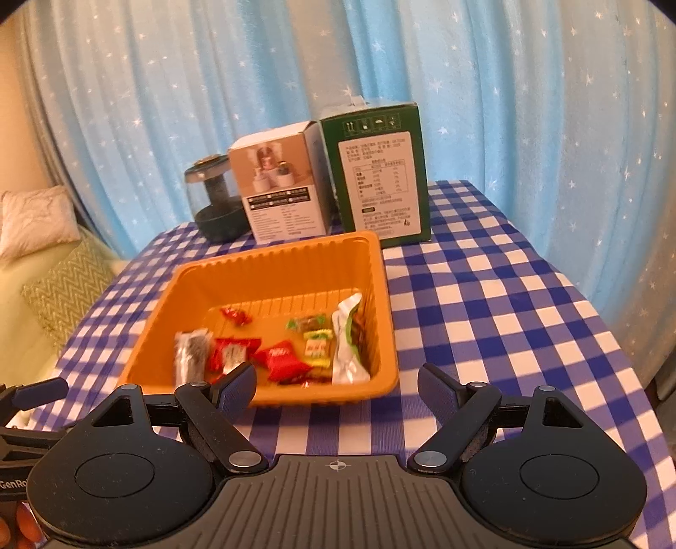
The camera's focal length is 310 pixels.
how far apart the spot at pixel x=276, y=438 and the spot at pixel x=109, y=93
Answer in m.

About 1.260 m

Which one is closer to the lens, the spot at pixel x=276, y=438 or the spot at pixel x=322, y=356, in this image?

The spot at pixel x=276, y=438

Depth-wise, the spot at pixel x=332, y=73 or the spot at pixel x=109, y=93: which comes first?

The spot at pixel x=332, y=73

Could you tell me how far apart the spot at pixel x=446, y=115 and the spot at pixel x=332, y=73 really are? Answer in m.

About 0.257 m

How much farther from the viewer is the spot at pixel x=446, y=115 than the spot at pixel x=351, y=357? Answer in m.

About 0.288 m

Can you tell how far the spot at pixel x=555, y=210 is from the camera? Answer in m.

About 0.636 m

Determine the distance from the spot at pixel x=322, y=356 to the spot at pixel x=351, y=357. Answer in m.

About 0.045 m

